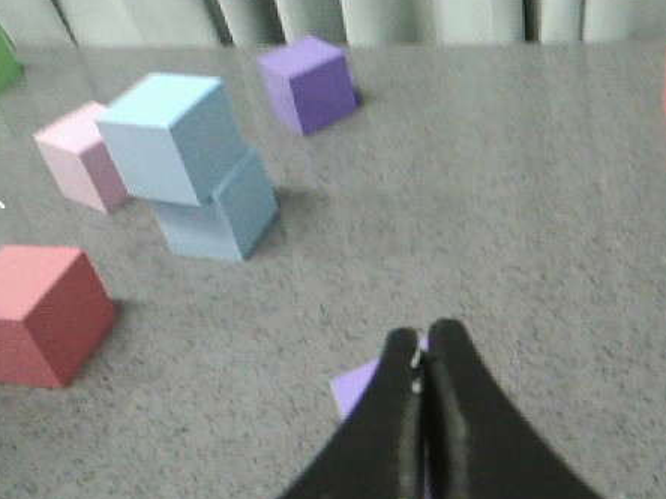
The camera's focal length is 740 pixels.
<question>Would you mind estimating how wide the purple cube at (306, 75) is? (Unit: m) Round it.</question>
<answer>About 0.08 m.</answer>
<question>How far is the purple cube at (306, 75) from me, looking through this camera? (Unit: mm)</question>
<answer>About 638 mm.</answer>
